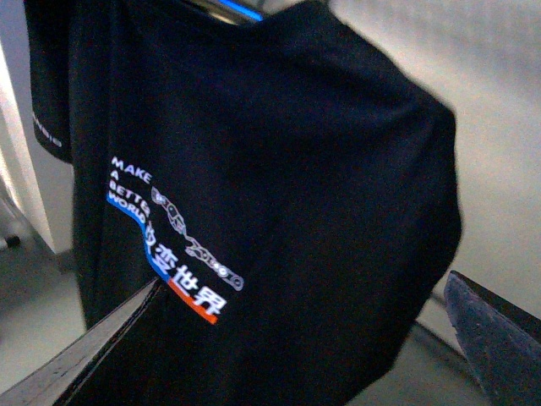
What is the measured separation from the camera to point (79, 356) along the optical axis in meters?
0.07

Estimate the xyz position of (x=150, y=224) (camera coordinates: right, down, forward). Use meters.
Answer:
(-0.133, 0.019, 0.369)

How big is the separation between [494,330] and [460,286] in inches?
0.63

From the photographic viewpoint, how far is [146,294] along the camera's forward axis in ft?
0.29

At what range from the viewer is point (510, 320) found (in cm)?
7.7

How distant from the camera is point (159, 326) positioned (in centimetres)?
9.4

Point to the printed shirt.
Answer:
[279, 169]

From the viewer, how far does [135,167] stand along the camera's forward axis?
0.37 metres

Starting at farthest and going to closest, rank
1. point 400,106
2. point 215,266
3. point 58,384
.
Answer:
point 215,266, point 400,106, point 58,384

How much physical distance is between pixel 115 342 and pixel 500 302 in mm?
93

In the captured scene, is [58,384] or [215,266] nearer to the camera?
[58,384]

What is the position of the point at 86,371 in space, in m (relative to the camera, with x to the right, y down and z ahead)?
(-0.036, 0.032, 0.064)

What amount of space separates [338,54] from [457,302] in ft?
0.40

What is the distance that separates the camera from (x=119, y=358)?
2.91 inches

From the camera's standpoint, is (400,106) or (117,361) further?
(400,106)

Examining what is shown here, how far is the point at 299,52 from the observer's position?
16.9cm

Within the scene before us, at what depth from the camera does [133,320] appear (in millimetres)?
79

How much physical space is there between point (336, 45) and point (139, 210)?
29.5cm
